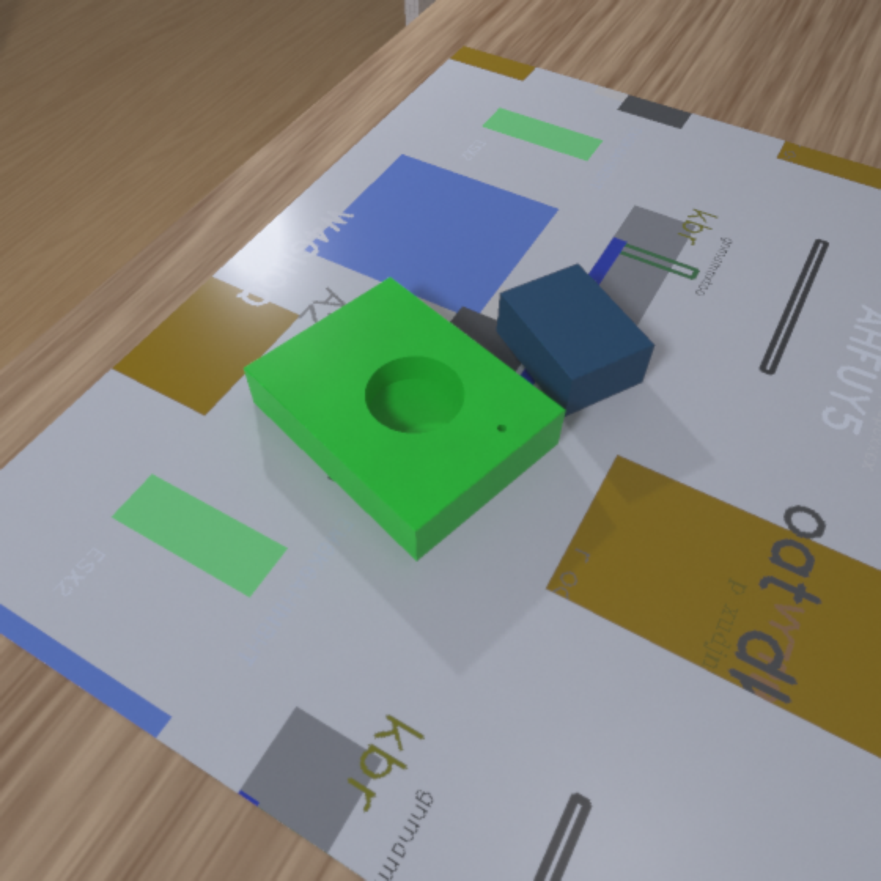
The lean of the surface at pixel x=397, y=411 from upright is 90 degrees.
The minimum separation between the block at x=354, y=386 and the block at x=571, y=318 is 14 mm.
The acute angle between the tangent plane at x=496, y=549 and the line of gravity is 90 degrees.
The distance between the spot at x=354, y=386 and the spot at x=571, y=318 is 113 mm.
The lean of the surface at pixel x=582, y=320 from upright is 90 degrees.
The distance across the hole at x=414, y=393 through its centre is 46 mm.
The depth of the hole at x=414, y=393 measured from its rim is 16 mm.
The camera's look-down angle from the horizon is 54 degrees.
